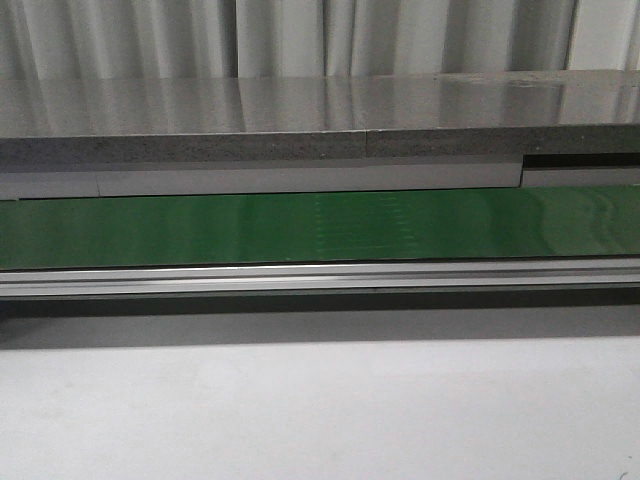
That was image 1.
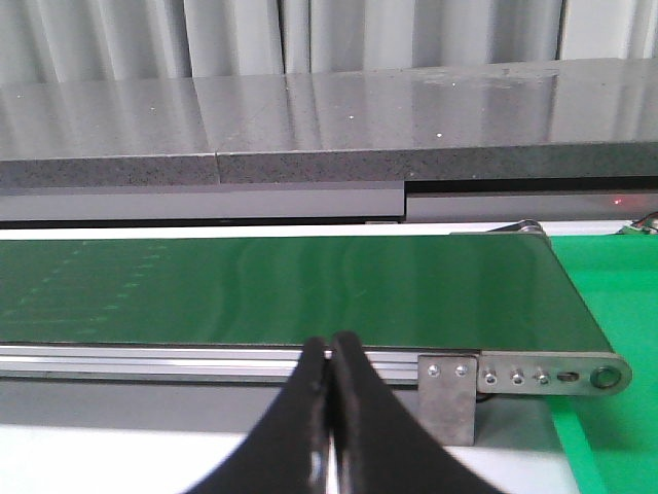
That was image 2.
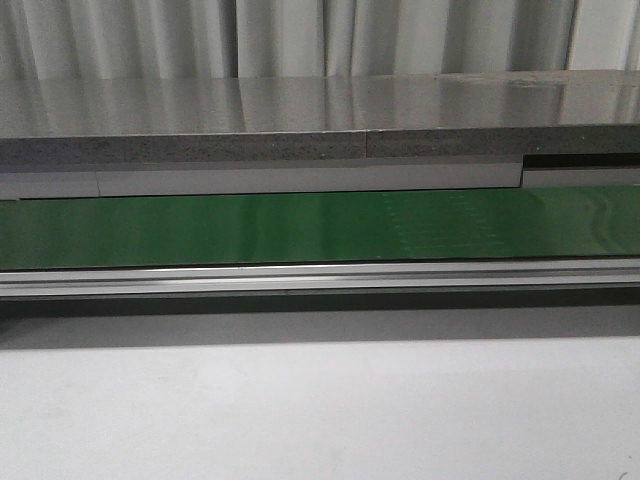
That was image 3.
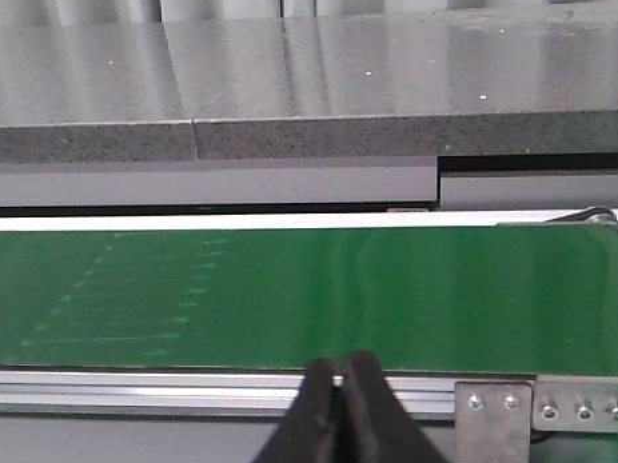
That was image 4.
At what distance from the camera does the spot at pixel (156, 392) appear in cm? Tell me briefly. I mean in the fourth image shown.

That's 33.1 centimeters.

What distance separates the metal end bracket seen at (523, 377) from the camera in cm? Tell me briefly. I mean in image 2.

I'd say 28.9 centimeters.

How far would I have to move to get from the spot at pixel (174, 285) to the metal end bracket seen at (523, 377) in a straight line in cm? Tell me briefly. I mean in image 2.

It comes to 25.5 centimeters.

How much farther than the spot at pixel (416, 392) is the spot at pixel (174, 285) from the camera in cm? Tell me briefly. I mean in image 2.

The spot at pixel (174, 285) sits 7.2 centimeters further back.

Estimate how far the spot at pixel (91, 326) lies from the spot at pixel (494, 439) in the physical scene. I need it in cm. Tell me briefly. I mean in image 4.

21.9 centimeters

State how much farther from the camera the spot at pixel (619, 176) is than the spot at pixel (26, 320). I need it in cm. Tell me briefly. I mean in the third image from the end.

My estimate is 19.8 centimeters.

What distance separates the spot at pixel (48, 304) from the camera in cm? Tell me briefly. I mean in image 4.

The camera is 39.0 centimeters from the spot at pixel (48, 304).

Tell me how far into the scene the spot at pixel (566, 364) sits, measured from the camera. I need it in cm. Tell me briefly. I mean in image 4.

Close to 29.3 centimeters.

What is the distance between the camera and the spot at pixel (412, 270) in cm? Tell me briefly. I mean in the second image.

It's 38.4 centimeters away.

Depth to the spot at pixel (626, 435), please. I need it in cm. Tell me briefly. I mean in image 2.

That's 31.2 centimeters.

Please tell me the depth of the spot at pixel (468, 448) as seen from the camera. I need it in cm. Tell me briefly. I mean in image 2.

Maybe 32.1 centimeters.

